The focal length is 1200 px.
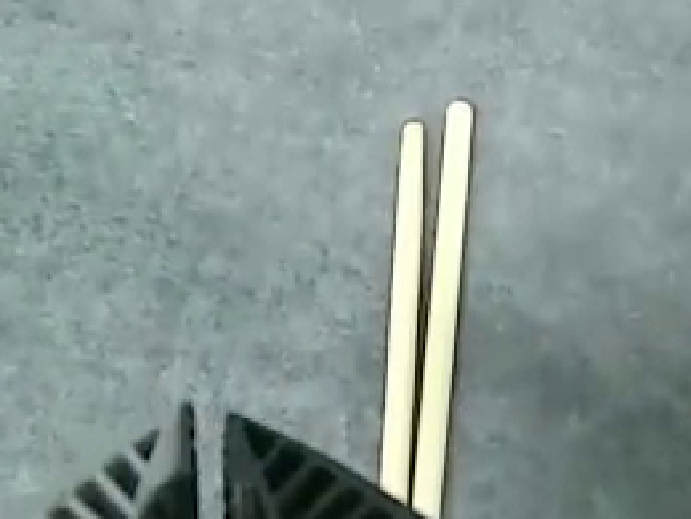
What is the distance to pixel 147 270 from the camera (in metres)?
0.241

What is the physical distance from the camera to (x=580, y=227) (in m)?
0.245

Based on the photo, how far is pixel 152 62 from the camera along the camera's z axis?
251 millimetres

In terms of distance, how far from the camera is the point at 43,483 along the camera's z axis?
23.0cm

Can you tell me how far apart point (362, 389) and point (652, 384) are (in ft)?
0.186

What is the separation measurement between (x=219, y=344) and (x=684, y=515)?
9.5cm

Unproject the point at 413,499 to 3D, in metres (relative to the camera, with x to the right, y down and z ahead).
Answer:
(0.013, 0.046, 0.232)

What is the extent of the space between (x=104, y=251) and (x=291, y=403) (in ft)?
0.160

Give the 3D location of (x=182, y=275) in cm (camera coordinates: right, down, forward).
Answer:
(-3.3, 0.3, 24.1)

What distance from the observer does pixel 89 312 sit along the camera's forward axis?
239 millimetres

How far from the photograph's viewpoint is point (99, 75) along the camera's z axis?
0.821 feet

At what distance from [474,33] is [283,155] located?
4.8 centimetres

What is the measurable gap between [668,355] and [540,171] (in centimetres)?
4.4

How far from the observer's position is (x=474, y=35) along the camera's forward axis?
0.254 m

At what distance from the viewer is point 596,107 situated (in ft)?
0.824

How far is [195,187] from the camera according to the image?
0.245m

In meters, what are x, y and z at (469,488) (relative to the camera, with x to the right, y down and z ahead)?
(0.024, 0.044, 0.233)

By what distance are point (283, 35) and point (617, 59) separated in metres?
0.070
